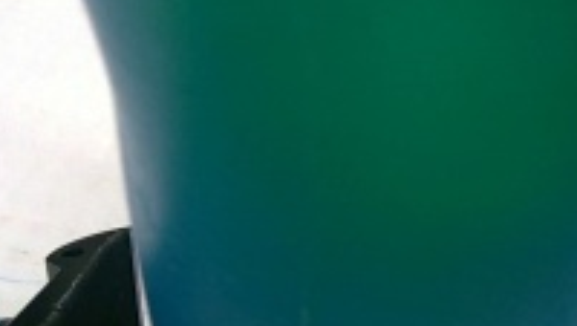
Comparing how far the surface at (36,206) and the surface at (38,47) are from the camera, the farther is the surface at (38,47).
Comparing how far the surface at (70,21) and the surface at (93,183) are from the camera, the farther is the surface at (70,21).
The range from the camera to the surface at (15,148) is 0.237 meters.
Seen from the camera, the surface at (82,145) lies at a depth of 0.237 meters.
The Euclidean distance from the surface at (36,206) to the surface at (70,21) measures 0.118 meters.
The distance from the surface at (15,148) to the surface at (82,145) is 0.025 meters.
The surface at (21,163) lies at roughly 0.231 meters from the camera.
